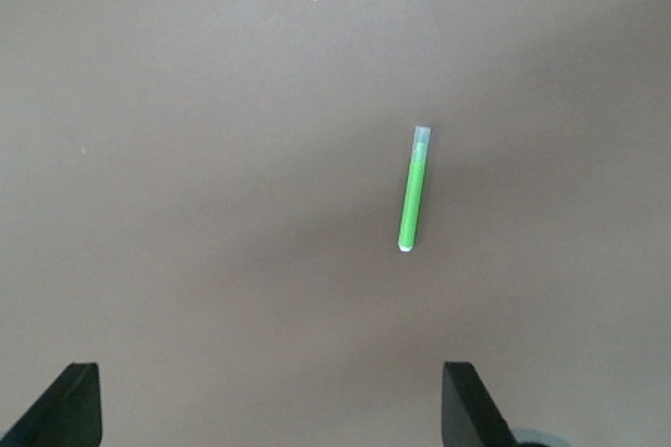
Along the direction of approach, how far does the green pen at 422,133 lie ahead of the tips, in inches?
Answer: 16.8 in forward.
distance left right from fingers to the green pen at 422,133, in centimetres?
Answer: Probably 12.3 cm to the right.
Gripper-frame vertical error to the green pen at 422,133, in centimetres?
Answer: Shift 4.7 cm up.
